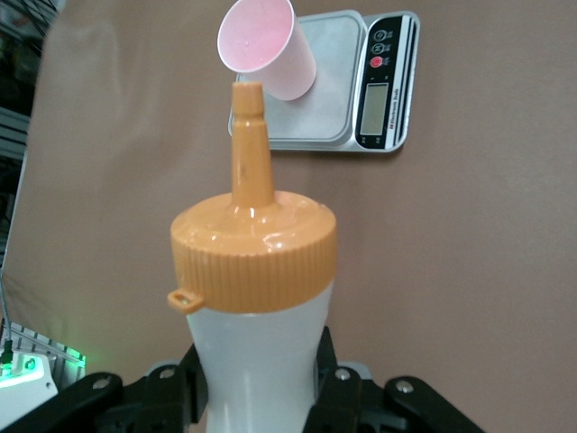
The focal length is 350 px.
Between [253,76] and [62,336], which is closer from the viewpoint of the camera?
[253,76]

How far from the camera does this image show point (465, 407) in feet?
0.994

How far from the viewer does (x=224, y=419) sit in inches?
4.77

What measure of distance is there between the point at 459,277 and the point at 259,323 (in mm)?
277

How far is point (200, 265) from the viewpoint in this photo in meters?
0.091

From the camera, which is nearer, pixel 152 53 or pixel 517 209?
pixel 517 209

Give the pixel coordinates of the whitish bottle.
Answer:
(257, 362)

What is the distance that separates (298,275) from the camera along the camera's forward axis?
0.092 m

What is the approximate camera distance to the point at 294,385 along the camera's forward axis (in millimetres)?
114

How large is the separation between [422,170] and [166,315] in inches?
14.16

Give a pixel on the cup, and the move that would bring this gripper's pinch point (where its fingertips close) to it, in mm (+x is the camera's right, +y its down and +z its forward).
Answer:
(267, 45), offset (-13, -235, 189)

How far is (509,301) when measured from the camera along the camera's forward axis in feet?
0.982

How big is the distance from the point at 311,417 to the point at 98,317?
519 millimetres

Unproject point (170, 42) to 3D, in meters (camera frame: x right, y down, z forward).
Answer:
(-0.179, -0.261, 0.516)

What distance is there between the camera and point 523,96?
0.315 m

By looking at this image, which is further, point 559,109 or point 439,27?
point 439,27

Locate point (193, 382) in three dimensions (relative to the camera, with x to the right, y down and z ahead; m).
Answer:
(-0.034, 0.057, 0.120)

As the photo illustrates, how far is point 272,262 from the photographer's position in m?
0.088

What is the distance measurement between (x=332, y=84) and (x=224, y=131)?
16.3cm
